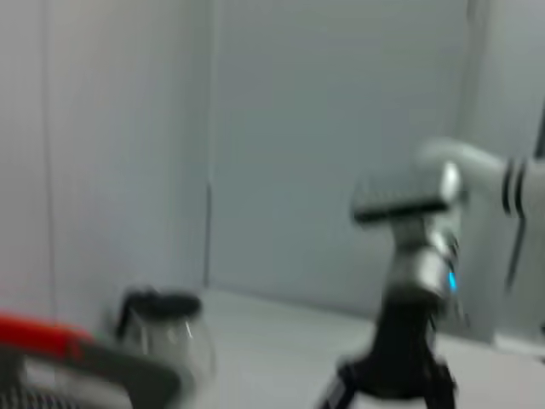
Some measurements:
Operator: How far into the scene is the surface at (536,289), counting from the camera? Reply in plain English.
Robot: The range from the camera to the surface at (536,289) is 58.2in.
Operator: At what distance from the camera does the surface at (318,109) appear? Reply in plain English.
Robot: By my estimate, the surface at (318,109) is 34.6in from the camera.
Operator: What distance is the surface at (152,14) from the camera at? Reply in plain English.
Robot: The image puts the surface at (152,14) at a depth of 29.6in.
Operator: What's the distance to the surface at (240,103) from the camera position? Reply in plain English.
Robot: The camera sees the surface at (240,103) at a depth of 36.2in.
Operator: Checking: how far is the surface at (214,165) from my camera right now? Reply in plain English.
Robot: The estimated depth of the surface at (214,165) from the camera is 38.0in.
